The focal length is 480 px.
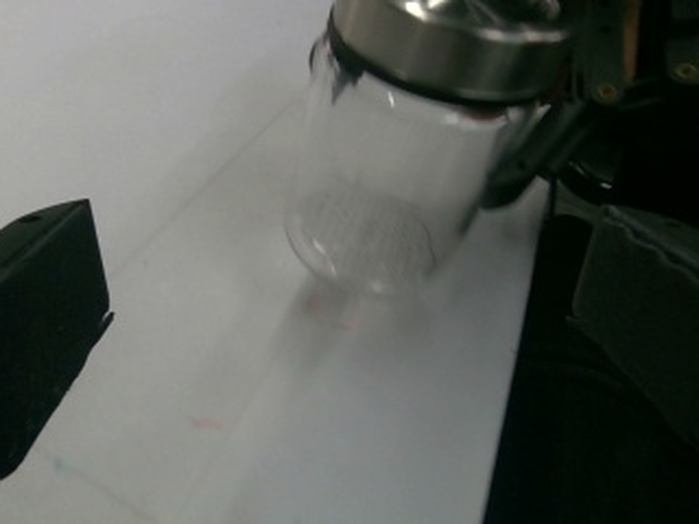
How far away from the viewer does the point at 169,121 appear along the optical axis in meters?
0.316

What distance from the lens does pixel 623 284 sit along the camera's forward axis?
7.8 centimetres

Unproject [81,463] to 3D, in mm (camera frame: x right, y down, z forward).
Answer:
(-104, 78, 175)

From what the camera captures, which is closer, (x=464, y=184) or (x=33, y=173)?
(x=464, y=184)

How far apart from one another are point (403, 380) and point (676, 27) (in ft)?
0.554

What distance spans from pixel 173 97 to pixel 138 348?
204 millimetres

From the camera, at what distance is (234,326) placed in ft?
0.751

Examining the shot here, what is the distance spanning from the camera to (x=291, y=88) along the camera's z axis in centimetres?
37.3

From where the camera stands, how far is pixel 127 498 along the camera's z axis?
17.2 cm

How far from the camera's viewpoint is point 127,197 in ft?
0.872

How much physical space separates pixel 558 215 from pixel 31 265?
349 mm

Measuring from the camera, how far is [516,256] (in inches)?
12.20

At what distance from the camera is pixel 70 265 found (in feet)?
0.236

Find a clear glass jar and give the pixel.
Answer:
(385, 186)

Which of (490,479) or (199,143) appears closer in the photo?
(490,479)

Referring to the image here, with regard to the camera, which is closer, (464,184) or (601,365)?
(464,184)

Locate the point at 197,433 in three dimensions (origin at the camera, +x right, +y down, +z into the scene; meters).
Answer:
(-0.063, 0.072, 0.193)

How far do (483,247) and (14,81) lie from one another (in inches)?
13.17
